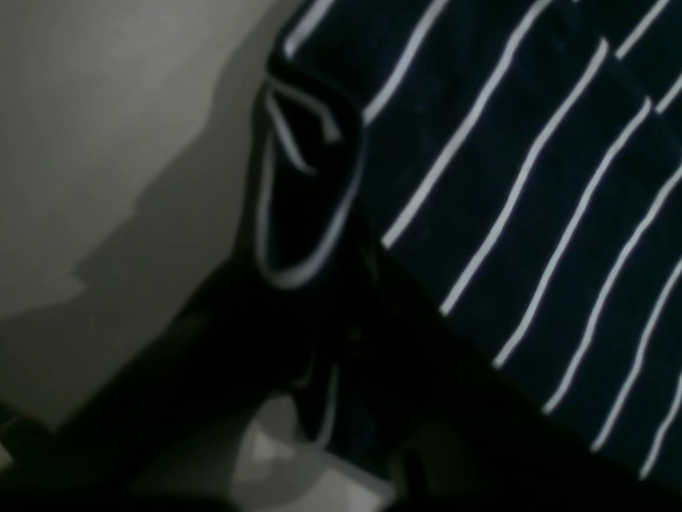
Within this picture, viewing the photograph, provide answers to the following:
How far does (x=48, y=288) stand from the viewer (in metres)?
0.098

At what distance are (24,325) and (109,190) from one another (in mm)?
35

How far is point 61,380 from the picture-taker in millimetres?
99

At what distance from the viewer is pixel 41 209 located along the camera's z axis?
9.7 centimetres

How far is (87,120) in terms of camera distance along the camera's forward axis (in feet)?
0.328

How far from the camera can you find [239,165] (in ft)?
0.366

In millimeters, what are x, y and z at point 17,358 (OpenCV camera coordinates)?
(-71, 23, 95)

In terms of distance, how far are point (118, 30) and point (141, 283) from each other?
59mm

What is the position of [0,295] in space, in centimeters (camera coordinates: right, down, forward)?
(-7.4, 0.9, 9.4)

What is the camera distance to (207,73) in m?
0.110

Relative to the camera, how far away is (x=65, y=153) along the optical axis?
0.323ft

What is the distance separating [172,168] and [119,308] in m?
0.035

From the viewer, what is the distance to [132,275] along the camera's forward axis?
104 millimetres

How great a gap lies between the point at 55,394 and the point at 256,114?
81 mm

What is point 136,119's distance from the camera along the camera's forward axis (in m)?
0.104

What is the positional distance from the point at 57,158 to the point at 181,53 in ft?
0.125

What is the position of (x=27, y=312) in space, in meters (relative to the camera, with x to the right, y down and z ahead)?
(-0.069, 0.012, 0.096)
